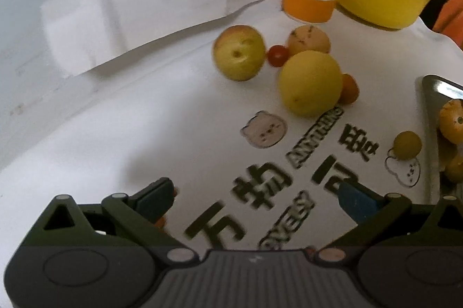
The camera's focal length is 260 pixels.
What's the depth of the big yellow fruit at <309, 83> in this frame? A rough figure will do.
20 cm
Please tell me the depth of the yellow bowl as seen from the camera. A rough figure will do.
34 cm
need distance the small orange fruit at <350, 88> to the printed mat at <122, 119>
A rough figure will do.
21 cm
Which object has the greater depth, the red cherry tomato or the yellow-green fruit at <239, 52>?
the red cherry tomato
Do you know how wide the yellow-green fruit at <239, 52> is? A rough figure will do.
5 cm
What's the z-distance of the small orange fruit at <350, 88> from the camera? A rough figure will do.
24 cm
